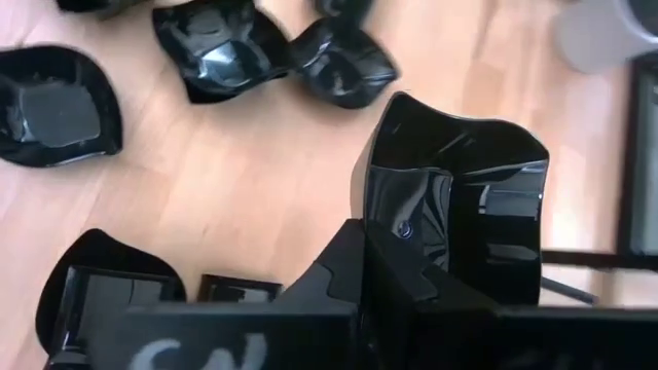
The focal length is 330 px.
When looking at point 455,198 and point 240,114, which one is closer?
point 455,198

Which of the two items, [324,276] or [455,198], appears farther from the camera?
[455,198]

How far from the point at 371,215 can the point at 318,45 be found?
22.8 centimetres

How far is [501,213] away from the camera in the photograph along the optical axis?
0.425ft

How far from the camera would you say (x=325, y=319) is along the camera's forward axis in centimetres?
3.5

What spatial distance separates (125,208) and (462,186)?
0.247 meters

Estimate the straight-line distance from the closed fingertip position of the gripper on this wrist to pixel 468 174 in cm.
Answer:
5.5

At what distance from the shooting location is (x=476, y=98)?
1.232 feet

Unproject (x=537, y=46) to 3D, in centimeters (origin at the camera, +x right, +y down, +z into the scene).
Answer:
(26.3, -17.3, 41.6)

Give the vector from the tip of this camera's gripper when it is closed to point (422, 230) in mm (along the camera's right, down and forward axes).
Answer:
(25, -1, 16)

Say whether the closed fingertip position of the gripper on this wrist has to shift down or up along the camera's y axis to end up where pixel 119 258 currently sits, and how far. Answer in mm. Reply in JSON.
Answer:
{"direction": "down", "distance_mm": 30}

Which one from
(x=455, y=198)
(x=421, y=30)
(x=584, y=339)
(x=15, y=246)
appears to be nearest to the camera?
(x=584, y=339)

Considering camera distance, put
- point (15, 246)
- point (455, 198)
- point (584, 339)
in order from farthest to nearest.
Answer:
point (15, 246) > point (455, 198) > point (584, 339)

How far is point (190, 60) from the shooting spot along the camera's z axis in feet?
0.844

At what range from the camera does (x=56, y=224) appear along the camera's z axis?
9.60 inches

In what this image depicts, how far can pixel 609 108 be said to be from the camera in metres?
0.433

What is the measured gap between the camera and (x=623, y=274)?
0.391 m

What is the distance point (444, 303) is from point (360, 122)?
0.284 m

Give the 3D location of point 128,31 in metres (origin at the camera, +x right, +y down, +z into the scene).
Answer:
(-0.170, -0.130, 0.281)

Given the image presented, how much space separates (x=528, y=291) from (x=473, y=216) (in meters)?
0.034

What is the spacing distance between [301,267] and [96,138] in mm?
191

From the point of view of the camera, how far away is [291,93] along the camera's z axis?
1.032ft

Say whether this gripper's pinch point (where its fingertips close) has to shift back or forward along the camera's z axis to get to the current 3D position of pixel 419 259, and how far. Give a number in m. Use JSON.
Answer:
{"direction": "back", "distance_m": 0.033}

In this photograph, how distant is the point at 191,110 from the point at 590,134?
46.6cm

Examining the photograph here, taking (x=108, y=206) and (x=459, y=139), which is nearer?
(x=459, y=139)

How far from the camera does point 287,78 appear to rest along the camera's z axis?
0.316 metres

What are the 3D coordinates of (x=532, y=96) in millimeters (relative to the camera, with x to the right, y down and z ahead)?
(246, -107, 400)
